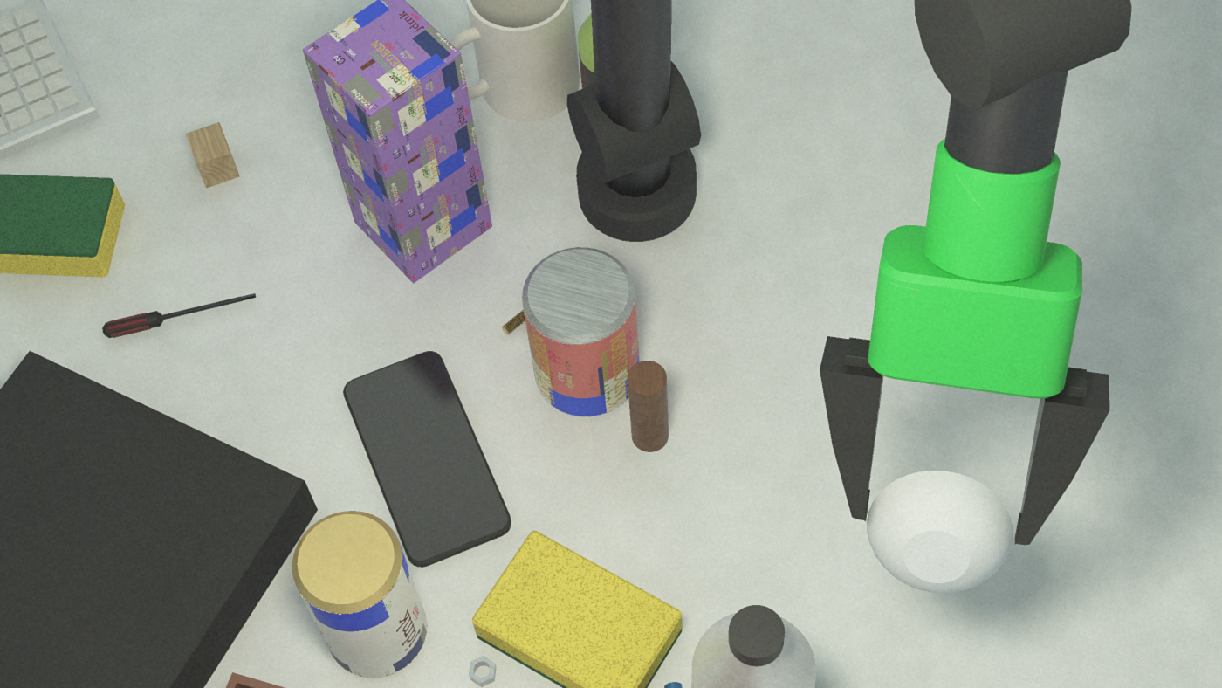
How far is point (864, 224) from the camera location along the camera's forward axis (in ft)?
4.310

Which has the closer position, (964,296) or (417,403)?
(964,296)

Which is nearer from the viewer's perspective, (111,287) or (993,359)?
(993,359)

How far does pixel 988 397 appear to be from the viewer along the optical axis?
4.064 feet

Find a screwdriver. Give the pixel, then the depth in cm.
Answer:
(157, 318), 128.7 cm

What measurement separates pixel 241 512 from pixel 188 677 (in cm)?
11.0

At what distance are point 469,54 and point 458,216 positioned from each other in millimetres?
184

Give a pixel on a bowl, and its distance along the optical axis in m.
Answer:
(939,531), 0.959 m

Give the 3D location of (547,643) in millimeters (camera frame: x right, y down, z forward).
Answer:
(-40, 189, 1131)

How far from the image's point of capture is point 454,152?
1.224 meters

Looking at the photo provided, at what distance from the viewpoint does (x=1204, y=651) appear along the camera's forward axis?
1.142m

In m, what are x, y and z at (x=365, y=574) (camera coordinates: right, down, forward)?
(-0.146, 0.137, 1.062)

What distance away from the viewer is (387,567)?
1.063m

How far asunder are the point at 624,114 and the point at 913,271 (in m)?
0.381

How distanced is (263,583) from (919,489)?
0.457 m

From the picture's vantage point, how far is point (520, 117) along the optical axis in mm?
1369

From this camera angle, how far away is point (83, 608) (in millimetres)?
1138

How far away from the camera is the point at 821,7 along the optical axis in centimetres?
141.6

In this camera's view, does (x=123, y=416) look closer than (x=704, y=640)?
No
